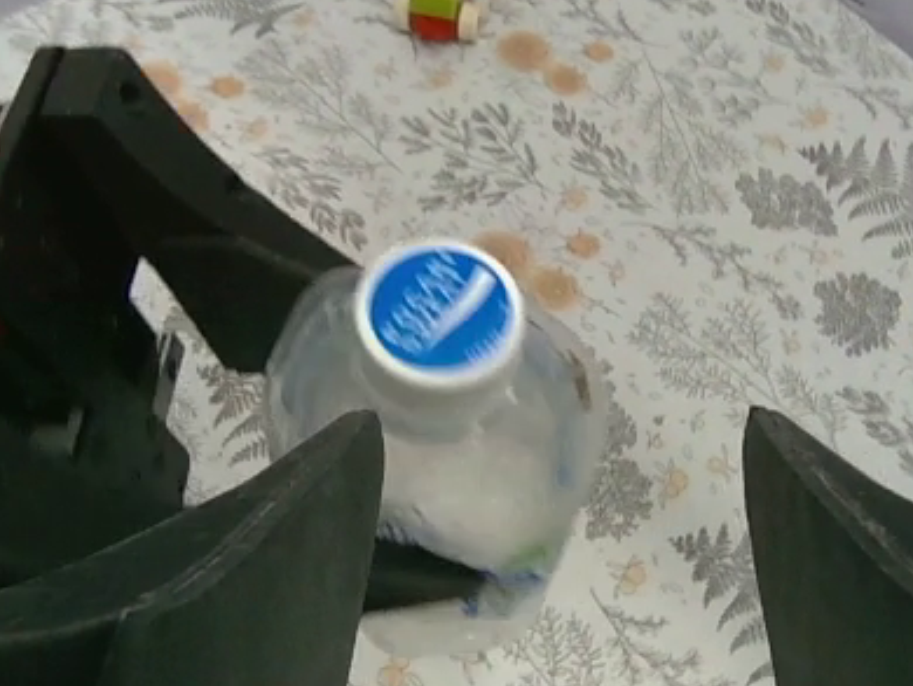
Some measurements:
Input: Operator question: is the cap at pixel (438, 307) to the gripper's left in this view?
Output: Yep.
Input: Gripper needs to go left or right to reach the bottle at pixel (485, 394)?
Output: Left.
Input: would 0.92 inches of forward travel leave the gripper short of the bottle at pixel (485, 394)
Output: Nope.
